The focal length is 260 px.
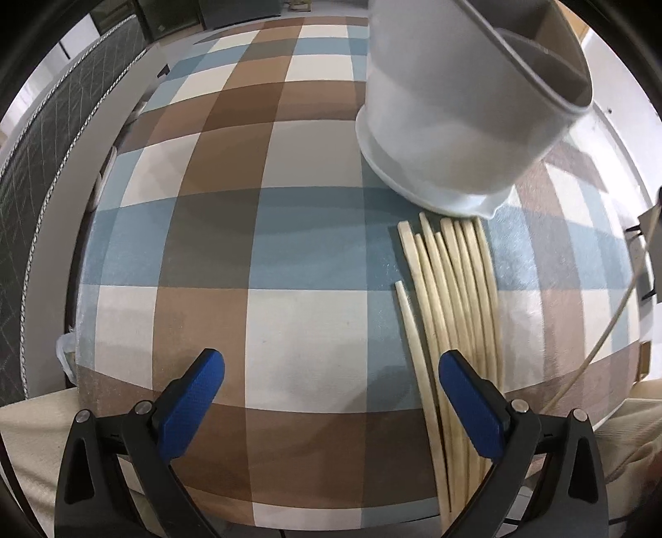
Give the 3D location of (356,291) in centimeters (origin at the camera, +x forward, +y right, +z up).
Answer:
(12.9, 1.3, -0.4)

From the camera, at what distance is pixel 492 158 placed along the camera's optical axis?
3.19 inches

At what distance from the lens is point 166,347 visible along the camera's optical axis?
0.392 feet

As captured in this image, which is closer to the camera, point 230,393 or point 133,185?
point 230,393

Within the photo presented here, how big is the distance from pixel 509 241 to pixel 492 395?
0.11 metres

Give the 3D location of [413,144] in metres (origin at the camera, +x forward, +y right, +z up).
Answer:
(0.097, 0.037, 0.061)

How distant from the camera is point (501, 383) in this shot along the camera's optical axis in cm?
11.5

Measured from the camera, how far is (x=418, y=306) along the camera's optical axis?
12.7 centimetres

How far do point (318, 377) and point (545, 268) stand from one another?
0.17 metres

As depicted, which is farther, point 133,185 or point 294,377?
point 133,185

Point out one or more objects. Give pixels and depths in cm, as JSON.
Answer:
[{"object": "utensil holder", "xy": [455, 124], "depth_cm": 7.3}]

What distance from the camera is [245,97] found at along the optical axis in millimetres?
167

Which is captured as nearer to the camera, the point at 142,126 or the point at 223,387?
the point at 223,387

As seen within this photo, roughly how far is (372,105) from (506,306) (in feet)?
0.44

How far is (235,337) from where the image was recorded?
0.12m

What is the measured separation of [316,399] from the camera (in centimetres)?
11.6

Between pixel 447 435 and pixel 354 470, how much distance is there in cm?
5.3

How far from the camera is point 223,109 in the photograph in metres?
0.16
